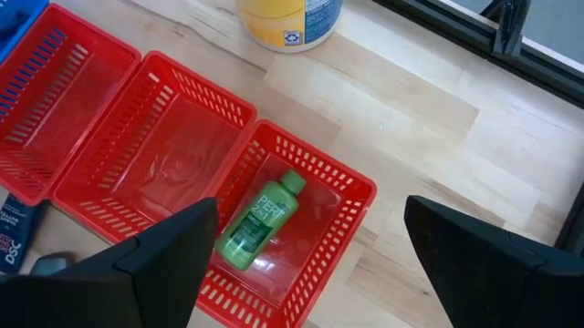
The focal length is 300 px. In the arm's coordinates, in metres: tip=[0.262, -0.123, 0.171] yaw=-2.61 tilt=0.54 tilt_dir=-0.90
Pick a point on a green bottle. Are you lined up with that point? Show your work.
Green bottle: at (260, 219)
Where the gripper would land: (316, 215)
Error right in the image ~ -0.049 m
Error up in the image ~ -0.004 m
Image right, in the arm's axes = (cos(yaw), sin(yaw)) = (cos(-2.61), sin(-2.61)) = (-0.862, -0.507)
Image up, in the arm's axes = (-sin(yaw), cos(yaw)) = (0.507, -0.862)
Move = error right * image right + error up * image up = -0.049 * (-0.862, -0.507) + (-0.004) * (0.507, -0.862) = (0.040, 0.028) m
Goal = tip + move = (0.262, -0.123) + (0.040, 0.028) = (0.302, -0.095) m
Length of the move = sqrt(0.040**2 + 0.028**2) = 0.049 m
Lined up (within 0.02 m)? 0.049 >= 0.02, so no
